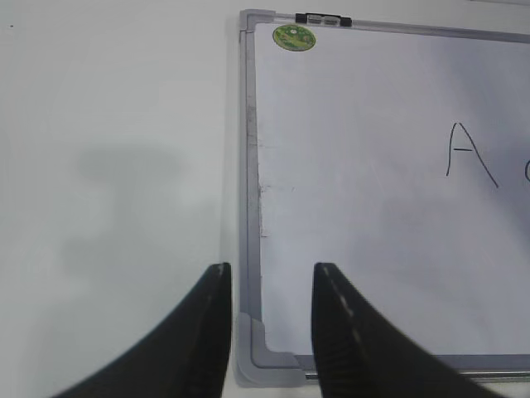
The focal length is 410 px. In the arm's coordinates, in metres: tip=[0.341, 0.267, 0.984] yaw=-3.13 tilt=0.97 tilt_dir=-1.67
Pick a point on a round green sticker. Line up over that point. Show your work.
Round green sticker: pixel (294, 36)
Going straight down, the gripper lands at: (225, 384)
Error right in the image ~ 0.055 m
Error up in the image ~ 0.372 m
Image right, in the arm's axes = (cos(yaw), sin(yaw)) = (cos(-3.13), sin(-3.13)) = (-1.000, -0.012)
Image up, in the arm's axes = (-sin(yaw), cos(yaw)) = (0.012, -1.000)
Move = error right * image right + error up * image up = 0.055 * (-1.000, -0.012) + 0.372 * (0.012, -1.000) = (-0.051, -0.373) m
Target = tip + move = (0.341, 0.267) + (-0.051, -0.373) = (0.290, -0.106) m
Distance to move = sqrt((-0.051)**2 + (-0.373)**2) = 0.376 m
Lined up already (within 0.02 m)? 0.376 >= 0.02, so no
